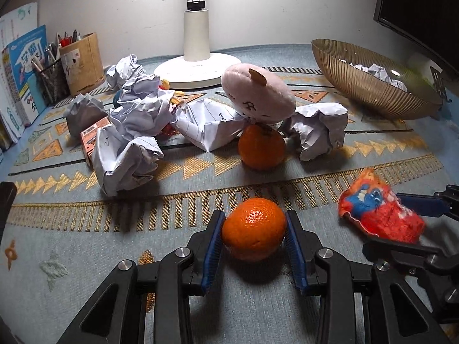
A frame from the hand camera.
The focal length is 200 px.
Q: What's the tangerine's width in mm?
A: 38 millimetres
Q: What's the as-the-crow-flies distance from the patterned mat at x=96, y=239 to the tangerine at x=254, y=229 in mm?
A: 127 millimetres
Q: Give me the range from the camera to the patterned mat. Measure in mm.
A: 109 millimetres
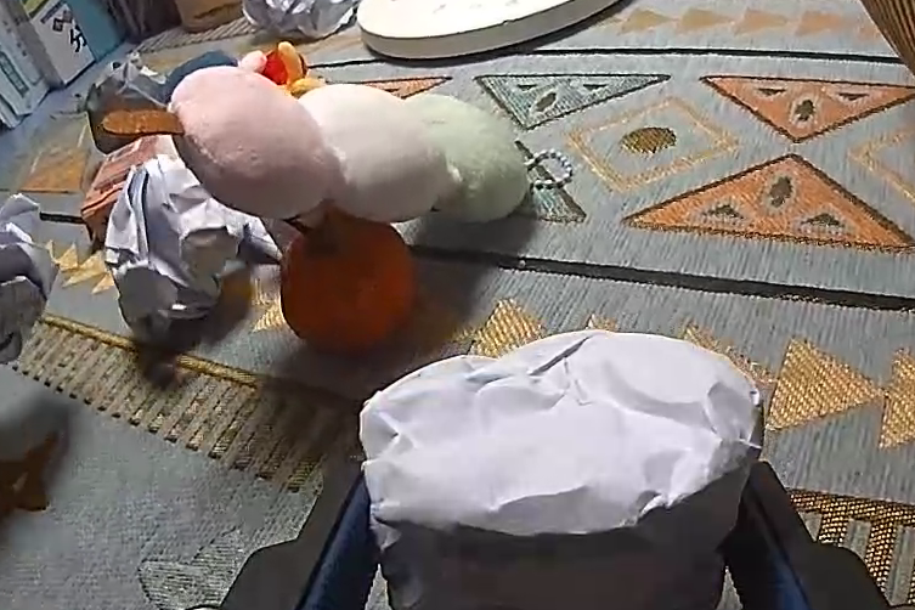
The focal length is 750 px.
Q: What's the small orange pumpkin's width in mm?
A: 38 millimetres
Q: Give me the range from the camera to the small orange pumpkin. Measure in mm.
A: 193 millimetres
